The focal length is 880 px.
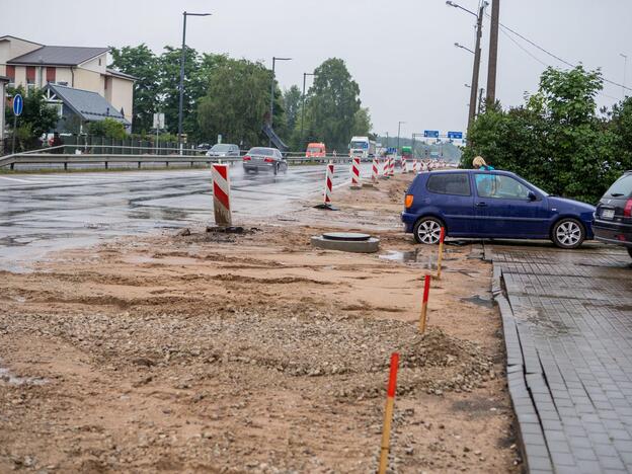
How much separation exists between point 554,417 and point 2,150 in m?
42.8

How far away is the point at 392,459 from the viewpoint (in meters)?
5.02

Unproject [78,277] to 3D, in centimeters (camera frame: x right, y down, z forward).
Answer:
(-280, 47, 1046)

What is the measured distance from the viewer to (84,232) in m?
15.5

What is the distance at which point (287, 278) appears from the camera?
1136 cm

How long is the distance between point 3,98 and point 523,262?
5599 cm

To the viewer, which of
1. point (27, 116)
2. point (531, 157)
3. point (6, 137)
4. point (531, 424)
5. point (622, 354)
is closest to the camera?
point (531, 424)

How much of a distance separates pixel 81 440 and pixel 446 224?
13273 millimetres

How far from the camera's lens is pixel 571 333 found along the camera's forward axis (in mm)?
8607

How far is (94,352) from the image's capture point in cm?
695

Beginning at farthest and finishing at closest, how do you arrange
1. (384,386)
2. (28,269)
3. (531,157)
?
(531,157), (28,269), (384,386)

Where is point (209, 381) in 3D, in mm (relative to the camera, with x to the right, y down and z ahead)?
(-764, 1032, 6334)

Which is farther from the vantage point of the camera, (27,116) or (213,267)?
(27,116)

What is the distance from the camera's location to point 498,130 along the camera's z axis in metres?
25.6

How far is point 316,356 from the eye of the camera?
7.09 m

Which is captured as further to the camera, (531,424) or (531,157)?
(531,157)

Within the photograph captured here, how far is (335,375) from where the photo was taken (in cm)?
667

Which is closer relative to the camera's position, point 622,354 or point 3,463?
point 3,463

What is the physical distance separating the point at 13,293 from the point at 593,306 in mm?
6533

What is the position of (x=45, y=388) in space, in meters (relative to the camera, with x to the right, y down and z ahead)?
(-1.81, 1.01, 5.95)

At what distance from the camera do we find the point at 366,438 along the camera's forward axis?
5.39 m

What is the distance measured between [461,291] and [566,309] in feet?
5.64

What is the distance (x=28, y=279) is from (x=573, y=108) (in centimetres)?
1814
